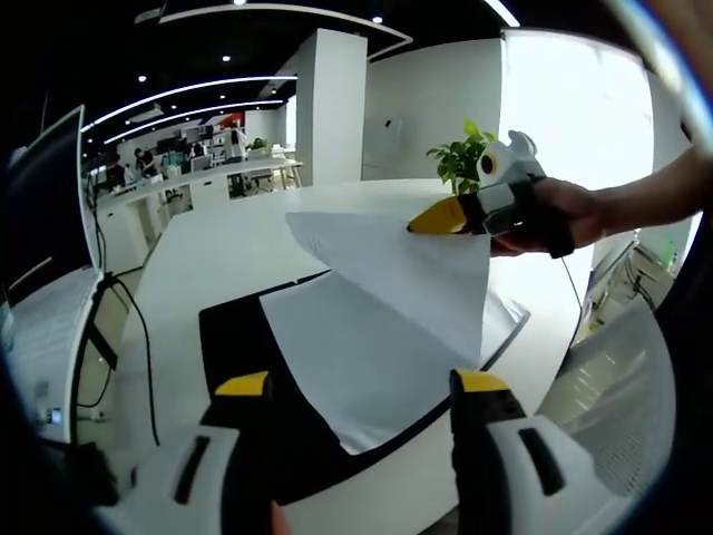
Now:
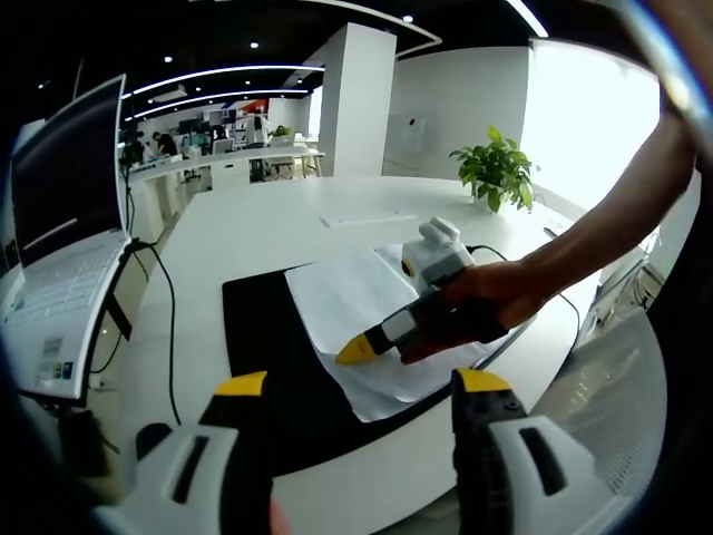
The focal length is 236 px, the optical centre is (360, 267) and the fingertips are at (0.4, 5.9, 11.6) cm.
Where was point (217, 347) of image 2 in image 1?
[197, 379]
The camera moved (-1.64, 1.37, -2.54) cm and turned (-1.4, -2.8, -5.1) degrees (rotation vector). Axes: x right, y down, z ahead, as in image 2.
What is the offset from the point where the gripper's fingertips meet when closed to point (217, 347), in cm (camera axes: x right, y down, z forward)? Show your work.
Same point in image 1: (197, 379)
Lens distortion: too large to triangulate
Depth by eye ≈ 25.4 cm
Right of the camera ≈ -18.7 cm
Down from the camera ≈ 10.5 cm
Offset = (right, down, depth) - fingertips = (-18.7, 10.5, 25.4) - (0.4, 5.9, 11.6) = (-19.1, 4.6, 13.8) cm
Would closing now pinch that exact spot? no
